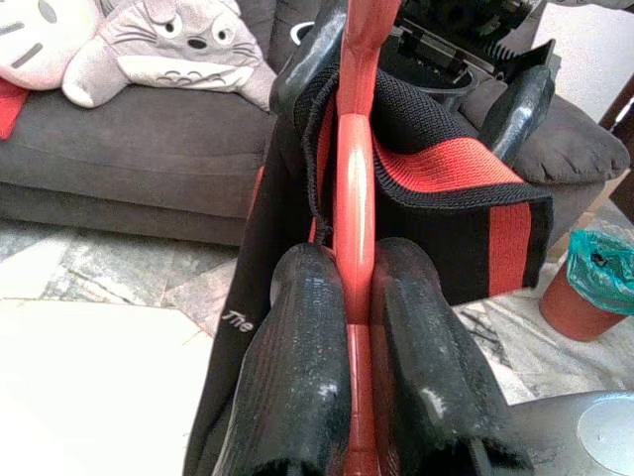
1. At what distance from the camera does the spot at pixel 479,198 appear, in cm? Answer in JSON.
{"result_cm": 10.7}
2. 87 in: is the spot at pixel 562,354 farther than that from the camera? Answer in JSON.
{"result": false}
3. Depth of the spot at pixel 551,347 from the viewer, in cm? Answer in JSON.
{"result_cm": 114.3}
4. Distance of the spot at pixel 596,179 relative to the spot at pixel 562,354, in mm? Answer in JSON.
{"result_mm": 497}
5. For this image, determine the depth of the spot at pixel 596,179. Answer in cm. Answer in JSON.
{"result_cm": 100.7}
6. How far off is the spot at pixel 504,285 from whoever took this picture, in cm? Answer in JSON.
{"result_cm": 12.0}
